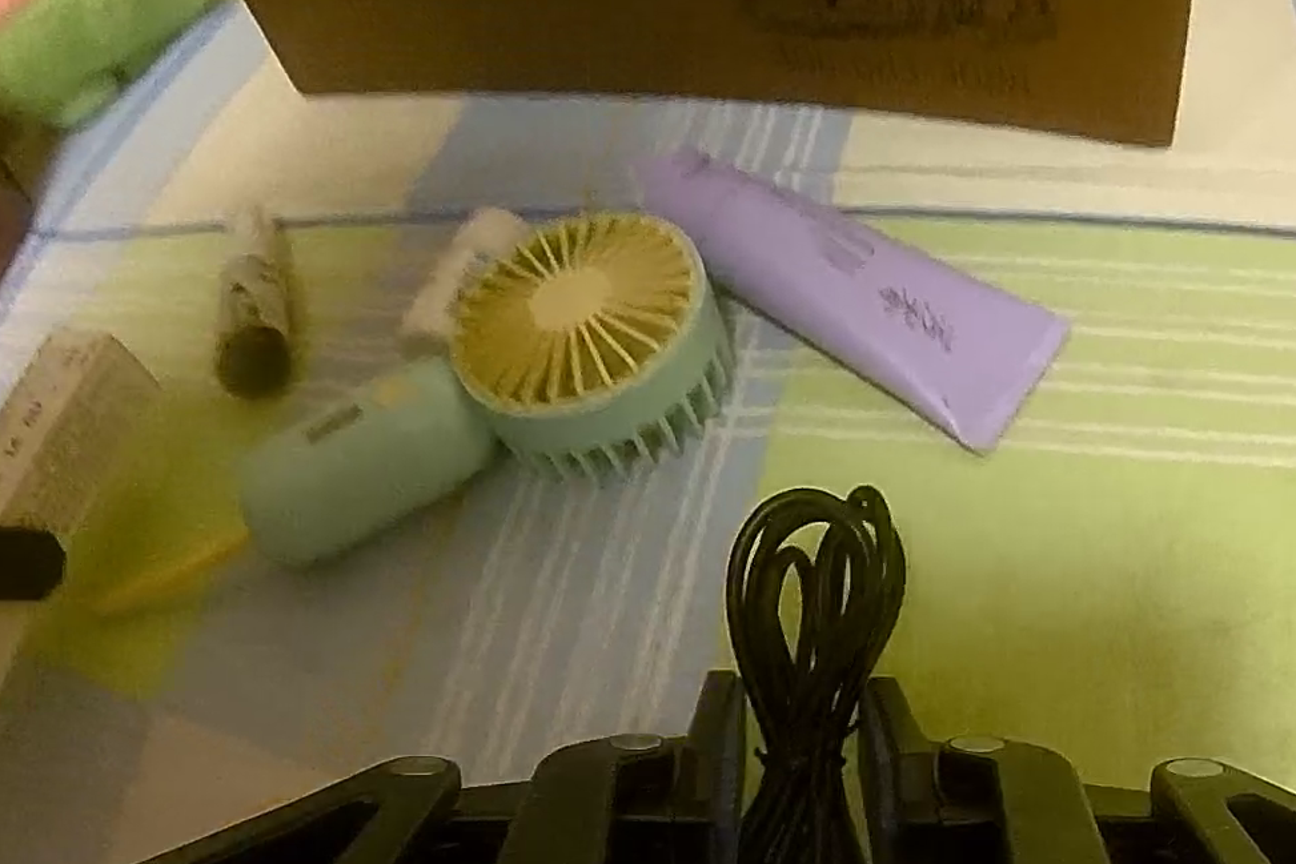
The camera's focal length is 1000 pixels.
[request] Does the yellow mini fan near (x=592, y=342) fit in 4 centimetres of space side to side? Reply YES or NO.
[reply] NO
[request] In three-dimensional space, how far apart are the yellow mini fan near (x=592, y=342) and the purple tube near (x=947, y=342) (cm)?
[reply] distance from the yellow mini fan near (x=592, y=342) to the purple tube near (x=947, y=342) is roughly 8.2 centimetres
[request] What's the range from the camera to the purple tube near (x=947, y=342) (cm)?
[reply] The purple tube near (x=947, y=342) appears at a camera distance of 23.2 centimetres.
